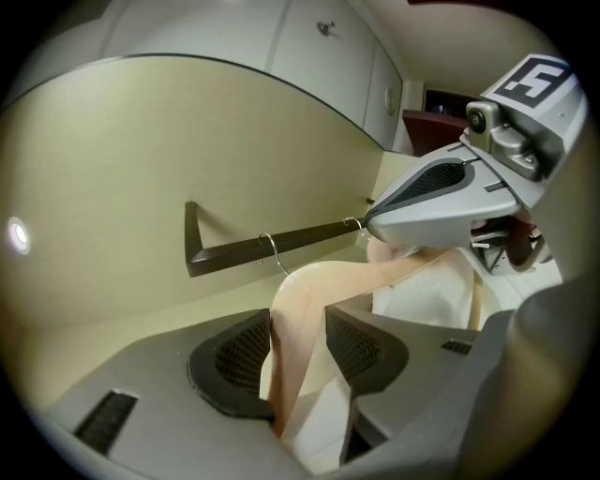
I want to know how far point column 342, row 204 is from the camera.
approximately 593 millimetres
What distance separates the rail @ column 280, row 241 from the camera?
approximately 185 millimetres
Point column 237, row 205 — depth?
approximately 324 millimetres
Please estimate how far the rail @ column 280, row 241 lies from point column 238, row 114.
approximately 283 millimetres
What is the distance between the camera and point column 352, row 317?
approximately 73 millimetres
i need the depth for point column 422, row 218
approximately 70 millimetres
